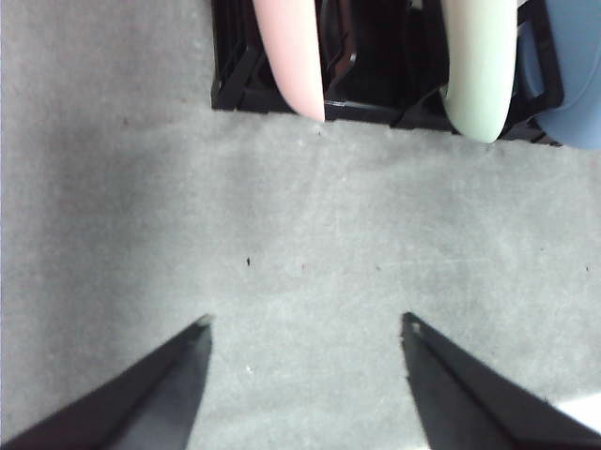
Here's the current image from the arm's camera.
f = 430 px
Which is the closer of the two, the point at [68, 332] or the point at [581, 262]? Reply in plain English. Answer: Between the point at [68, 332] and the point at [581, 262], the one that comes first in depth is the point at [68, 332].
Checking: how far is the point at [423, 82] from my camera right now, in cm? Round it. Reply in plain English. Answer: Relative to the camera, the point at [423, 82] sits at a depth of 34 cm.
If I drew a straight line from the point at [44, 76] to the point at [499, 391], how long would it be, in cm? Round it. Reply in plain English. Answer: As the crow flies, the point at [44, 76] to the point at [499, 391] is 30 cm.
